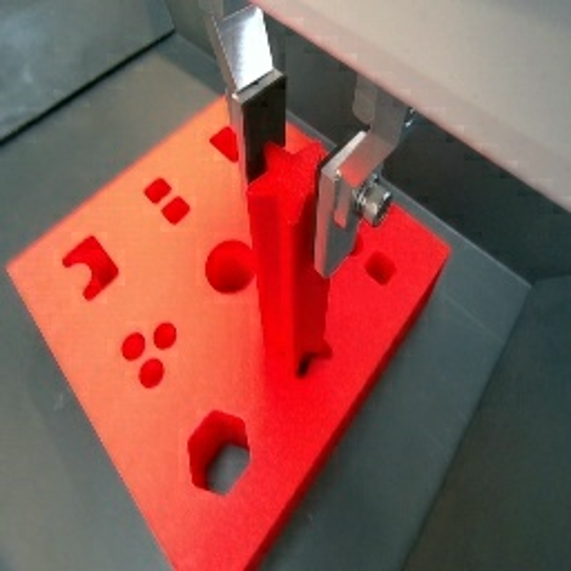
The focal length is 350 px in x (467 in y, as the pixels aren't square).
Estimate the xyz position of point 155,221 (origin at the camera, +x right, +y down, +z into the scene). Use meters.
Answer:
(-0.095, -0.036, 0.265)

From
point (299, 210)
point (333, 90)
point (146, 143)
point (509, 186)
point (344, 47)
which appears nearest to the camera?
point (344, 47)

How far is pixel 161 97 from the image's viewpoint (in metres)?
0.420

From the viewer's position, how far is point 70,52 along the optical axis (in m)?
0.419

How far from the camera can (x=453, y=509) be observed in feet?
0.676

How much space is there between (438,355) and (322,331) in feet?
0.421

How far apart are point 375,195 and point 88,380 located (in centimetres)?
19.1

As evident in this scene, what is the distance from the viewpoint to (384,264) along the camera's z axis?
0.823ft

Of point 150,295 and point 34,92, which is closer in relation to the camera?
point 150,295

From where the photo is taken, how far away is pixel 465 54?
6.4 centimetres

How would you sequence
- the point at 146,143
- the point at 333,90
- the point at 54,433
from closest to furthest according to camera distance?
the point at 54,433 → the point at 333,90 → the point at 146,143

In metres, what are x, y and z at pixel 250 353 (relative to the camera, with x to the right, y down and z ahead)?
(-0.018, 0.032, 0.217)

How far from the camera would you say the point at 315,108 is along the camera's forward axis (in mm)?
370

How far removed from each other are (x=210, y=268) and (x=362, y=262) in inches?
4.29

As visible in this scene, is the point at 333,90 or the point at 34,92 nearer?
the point at 333,90

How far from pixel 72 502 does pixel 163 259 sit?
0.444ft

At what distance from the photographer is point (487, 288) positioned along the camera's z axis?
0.960ft

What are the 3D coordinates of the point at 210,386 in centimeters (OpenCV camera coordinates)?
(-4.1, 4.6, 20.8)

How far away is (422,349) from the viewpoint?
27.1cm

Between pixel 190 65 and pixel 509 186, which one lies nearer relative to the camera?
pixel 509 186

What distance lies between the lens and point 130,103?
41.5cm

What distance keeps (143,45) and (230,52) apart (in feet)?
1.366
